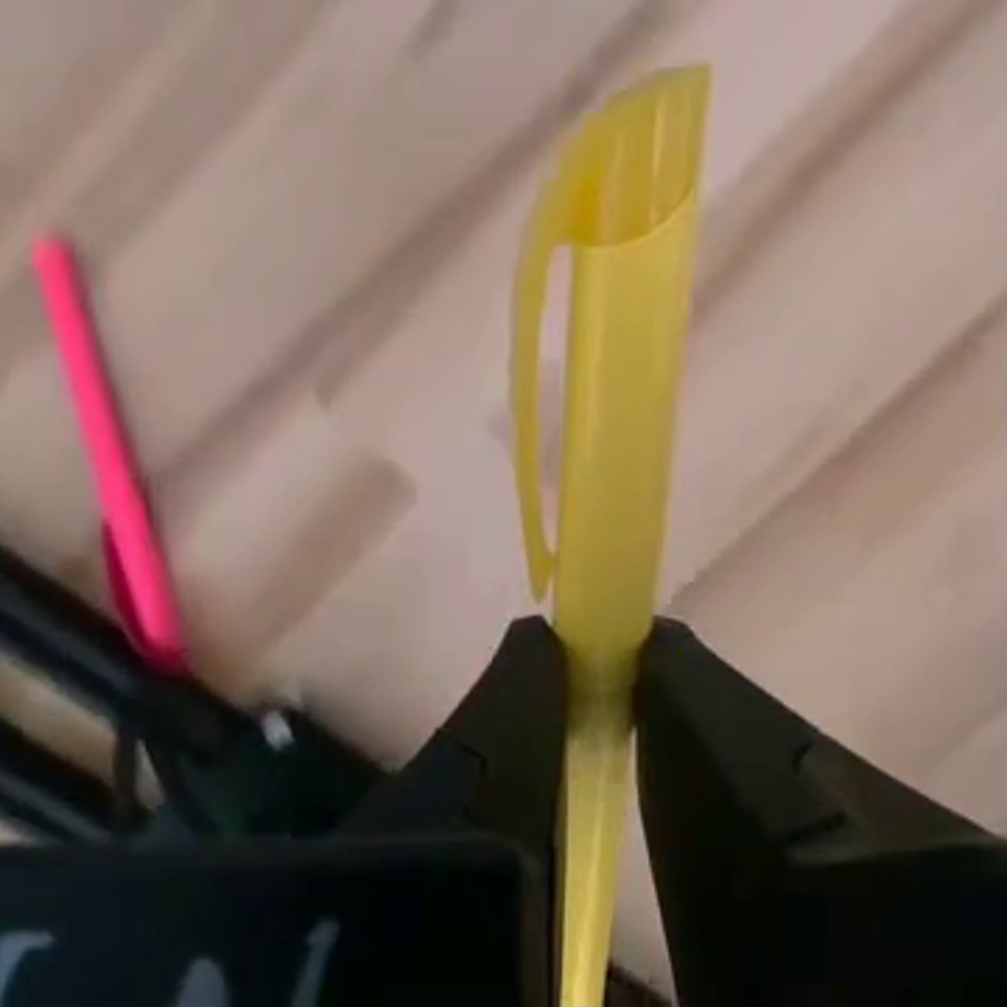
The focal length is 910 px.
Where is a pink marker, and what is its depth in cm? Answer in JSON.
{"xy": [138, 574], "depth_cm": 28.8}
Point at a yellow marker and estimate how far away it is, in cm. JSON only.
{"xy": [616, 200], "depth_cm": 8.1}
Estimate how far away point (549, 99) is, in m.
0.26
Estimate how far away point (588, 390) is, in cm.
8.7
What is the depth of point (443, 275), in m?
0.27
